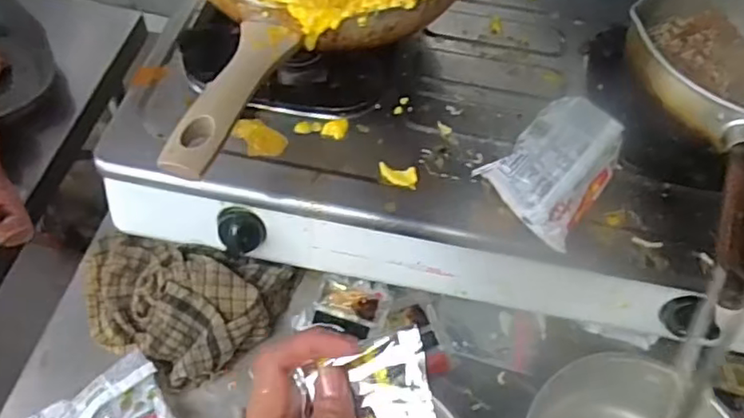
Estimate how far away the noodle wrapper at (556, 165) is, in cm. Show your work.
Opposite edges: (609, 114), (515, 215)
Actual size ≈ 12.2 cm
Size in pixels = sqrt((609 - 515)^2 + (215 - 114)^2) = 138 px
Focal length ≈ 610 px
Depth = focal length * actual size / size in pixels = 610 * 12.2 / 138 = 53.9 cm
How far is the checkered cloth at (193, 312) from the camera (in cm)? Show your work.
Opposite edges: (86, 279), (302, 279)
Actual size ≈ 19.9 cm
Size in pixels = 302 - 86 = 216 px
Depth = focal length * actual size / size in pixels = 610 * 19.9 / 216 = 56.2 cm
